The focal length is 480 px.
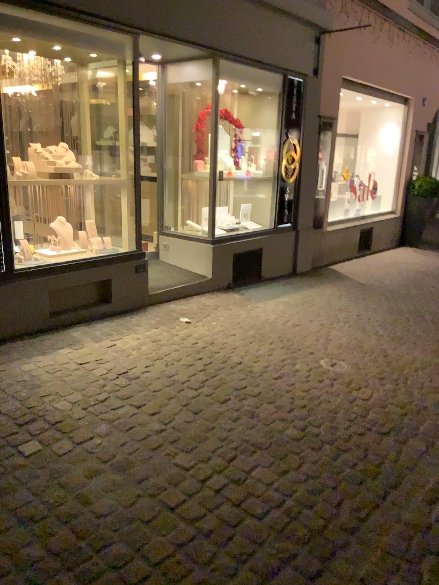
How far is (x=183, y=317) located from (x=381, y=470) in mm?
2324

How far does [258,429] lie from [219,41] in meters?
3.83

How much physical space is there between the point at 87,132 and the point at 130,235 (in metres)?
1.03

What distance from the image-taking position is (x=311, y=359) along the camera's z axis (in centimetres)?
370

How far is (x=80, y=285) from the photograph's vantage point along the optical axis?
405 cm

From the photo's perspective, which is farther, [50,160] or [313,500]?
[50,160]

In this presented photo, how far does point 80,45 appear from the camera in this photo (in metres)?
3.72

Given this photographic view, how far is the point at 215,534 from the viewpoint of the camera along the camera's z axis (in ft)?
6.11

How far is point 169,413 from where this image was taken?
2699mm

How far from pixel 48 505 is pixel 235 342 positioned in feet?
7.08

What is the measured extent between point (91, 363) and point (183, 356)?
0.65 metres

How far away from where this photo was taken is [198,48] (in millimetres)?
4559

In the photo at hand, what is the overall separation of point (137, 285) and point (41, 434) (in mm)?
2229

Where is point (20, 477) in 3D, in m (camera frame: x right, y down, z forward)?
(-0.84, 0.81, 2.05)

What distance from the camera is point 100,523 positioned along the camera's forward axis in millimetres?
1849

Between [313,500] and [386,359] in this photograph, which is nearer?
[313,500]

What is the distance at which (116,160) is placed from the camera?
435cm

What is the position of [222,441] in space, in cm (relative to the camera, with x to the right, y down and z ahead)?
(2, 79, 248)

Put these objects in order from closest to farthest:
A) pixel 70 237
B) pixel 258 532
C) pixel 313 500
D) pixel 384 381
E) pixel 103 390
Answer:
pixel 258 532 → pixel 313 500 → pixel 103 390 → pixel 384 381 → pixel 70 237

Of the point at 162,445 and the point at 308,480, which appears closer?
the point at 308,480

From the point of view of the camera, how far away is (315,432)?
8.75 ft

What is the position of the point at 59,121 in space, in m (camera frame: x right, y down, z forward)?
(-1.41, -1.46, 4.28)

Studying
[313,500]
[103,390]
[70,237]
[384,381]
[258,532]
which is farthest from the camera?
[70,237]
